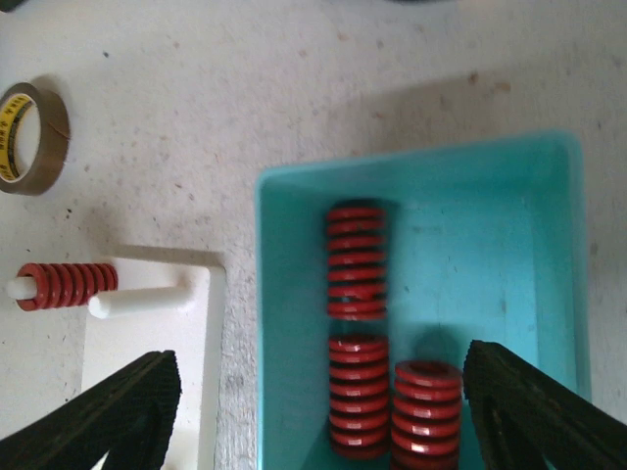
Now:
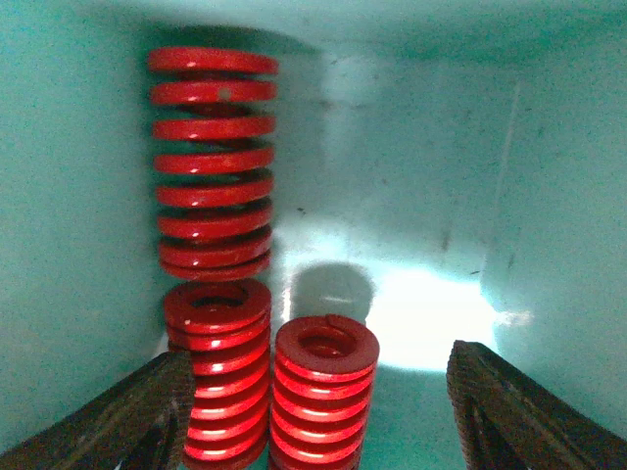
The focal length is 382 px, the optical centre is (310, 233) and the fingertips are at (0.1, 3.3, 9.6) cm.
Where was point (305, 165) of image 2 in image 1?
[406, 262]
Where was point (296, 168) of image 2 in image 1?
[402, 264]
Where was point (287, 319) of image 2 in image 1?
[402, 359]
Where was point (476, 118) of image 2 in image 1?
[506, 226]
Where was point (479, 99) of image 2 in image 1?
[505, 215]
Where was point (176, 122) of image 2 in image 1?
[337, 241]
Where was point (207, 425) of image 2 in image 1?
[350, 418]
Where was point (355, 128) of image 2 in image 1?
[433, 240]
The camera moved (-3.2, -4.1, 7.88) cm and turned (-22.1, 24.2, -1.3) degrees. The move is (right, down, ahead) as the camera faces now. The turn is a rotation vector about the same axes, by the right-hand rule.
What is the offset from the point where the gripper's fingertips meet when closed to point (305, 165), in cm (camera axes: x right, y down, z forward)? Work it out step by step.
In image 1: (406, 262)
Lens distortion: small
Corrected for the turn = (406, 262) rotated by (22.1, -24.2, 1.3) degrees = (242, 109)
Shift in x = 242 - 305 = -63 px
Pixels from centre = 242 - 310 = -68 px
Depth = (focal length * move right - pixels from centre * move ahead) / shift = (382 * (-3.2) - (-68) * 7.88) / (-63) = (-1222.4 - (-535.84)) / (-63) = -686.56 / (-63) = 10.9 cm
Right of the camera = (x - centre x) * depth / focal length = (305 - 310) * 10.9 / 382 = -0.1 cm
Down from the camera = (y - centre y) * depth / focal length = (165 - 233) * 10.9 / 382 = -1.9 cm
From the fingertips = (right, down, depth) - fingertips = (-0.1, -1.9, 10.9) - (0.1, 3.3, 9.6) = (-0.2, -5.2, 1.3) cm
Between the fingers? no
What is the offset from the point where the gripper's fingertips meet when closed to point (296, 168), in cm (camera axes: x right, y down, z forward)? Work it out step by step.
In image 1: (402, 264)
Lens distortion: small
Corrected for the turn = (402, 264) rotated by (22.1, -24.2, 1.3) degrees = (237, 111)
Shift in x = 237 - 296 = -59 px
Pixels from centre = 237 - 310 = -73 px
Depth = (focal length * move right - pixels from centre * move ahead) / shift = (382 * (-3.2) - (-73) * 7.88) / (-59) = (-1222.4 - (-575.24)) / (-59) = -647.16 / (-59) = 11.0 cm
Right of the camera = (x - centre x) * depth / focal length = (296 - 310) * 11.0 / 382 = -0.4 cm
Down from the camera = (y - centre y) * depth / focal length = (168 - 233) * 11.0 / 382 = -1.9 cm
From the fingertips = (right, down, depth) - fingertips = (-0.4, -1.9, 11.0) - (0.1, 3.3, 9.6) = (-0.5, -5.2, 1.4) cm
Between the fingers? no
